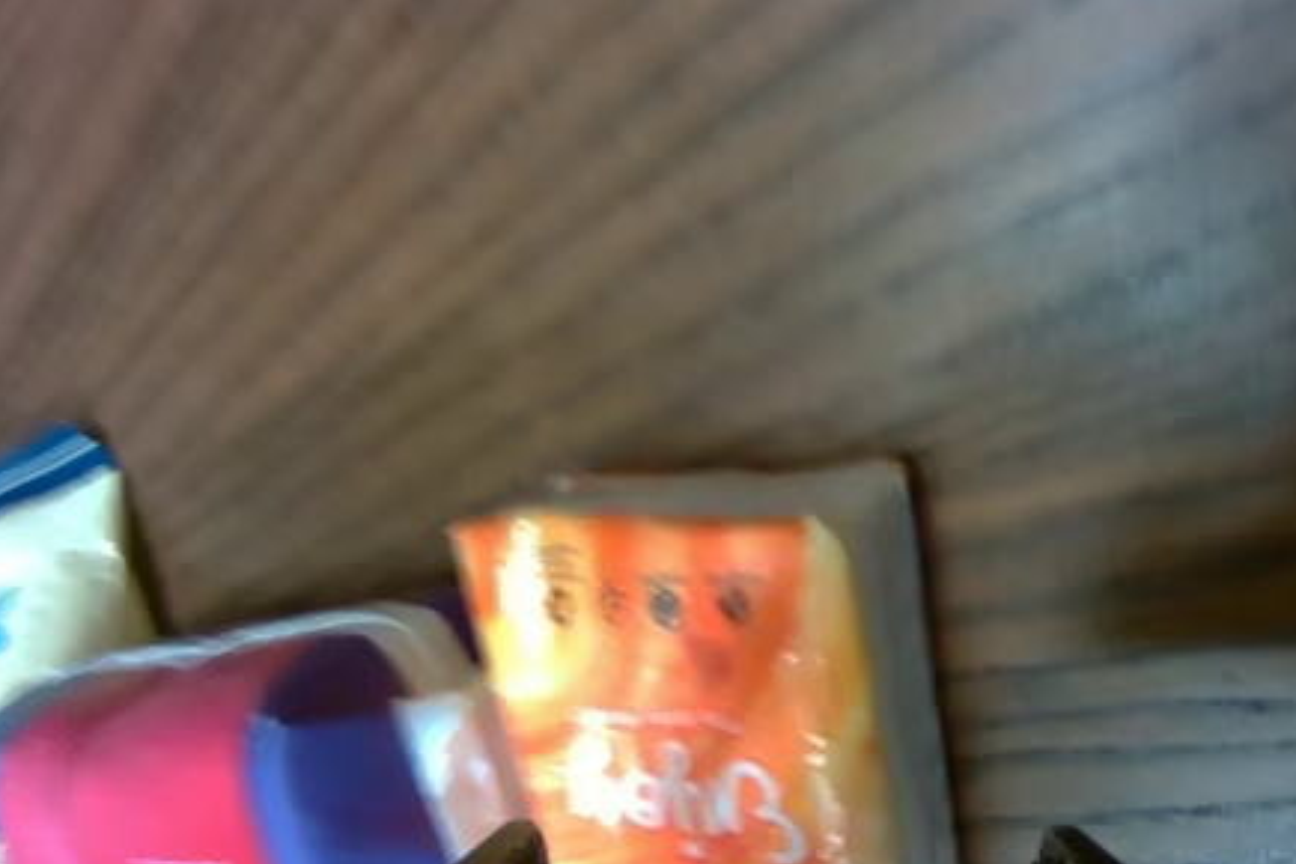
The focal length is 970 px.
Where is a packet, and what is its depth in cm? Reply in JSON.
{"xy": [695, 603], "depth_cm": 10.1}
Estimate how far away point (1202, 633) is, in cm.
10.8
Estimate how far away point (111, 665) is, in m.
0.163
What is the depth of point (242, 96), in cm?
14.8
